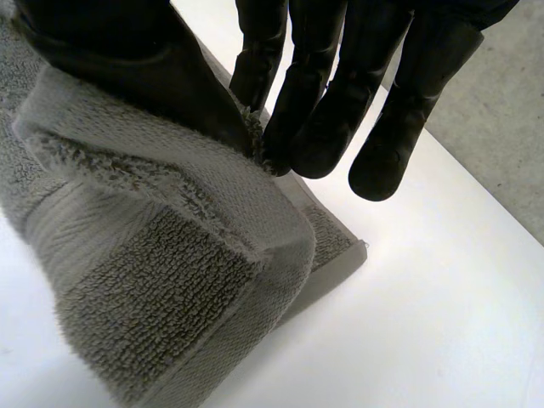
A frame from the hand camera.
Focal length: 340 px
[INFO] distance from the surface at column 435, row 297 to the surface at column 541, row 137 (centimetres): 34.0
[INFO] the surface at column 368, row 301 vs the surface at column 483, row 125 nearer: surface at column 368, row 301
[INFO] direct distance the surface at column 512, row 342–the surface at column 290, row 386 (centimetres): 25.1
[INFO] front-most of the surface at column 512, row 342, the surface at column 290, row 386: surface at column 290, row 386
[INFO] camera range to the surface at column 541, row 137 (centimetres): 46.8
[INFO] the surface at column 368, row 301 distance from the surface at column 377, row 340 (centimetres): 3.0
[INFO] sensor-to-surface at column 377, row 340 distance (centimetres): 23.8
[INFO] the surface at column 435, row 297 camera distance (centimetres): 29.8
